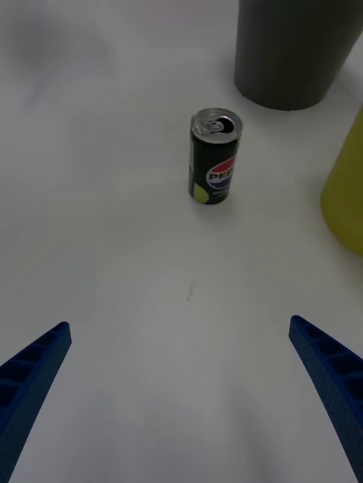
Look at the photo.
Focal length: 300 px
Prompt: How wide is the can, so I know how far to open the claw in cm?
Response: 4.7

